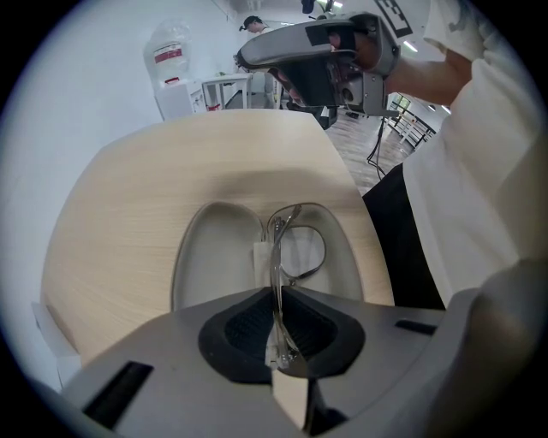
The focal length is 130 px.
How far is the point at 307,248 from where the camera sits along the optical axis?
15.6 centimetres

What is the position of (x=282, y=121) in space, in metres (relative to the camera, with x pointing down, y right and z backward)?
(-0.277, 0.019, -0.312)

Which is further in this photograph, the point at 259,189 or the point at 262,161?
the point at 262,161

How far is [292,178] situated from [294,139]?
137 mm

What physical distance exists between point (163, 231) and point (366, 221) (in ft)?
1.008

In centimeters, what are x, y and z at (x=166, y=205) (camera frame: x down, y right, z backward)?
(-2.2, -17.2, -16.7)

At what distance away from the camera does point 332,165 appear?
24.0 cm

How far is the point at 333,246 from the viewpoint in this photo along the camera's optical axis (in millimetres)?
158

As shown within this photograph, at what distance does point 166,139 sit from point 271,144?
28.8 centimetres

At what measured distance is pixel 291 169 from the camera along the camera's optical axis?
0.220 meters

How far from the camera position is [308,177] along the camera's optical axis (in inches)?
8.48

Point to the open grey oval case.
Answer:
[214,256]

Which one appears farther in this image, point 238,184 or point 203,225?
point 238,184

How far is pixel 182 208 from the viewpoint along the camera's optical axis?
16.8cm

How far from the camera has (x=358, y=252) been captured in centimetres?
15.9

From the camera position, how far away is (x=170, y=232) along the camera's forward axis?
0.492 ft

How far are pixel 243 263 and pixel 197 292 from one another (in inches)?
2.79

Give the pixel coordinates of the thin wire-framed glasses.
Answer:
(276, 254)
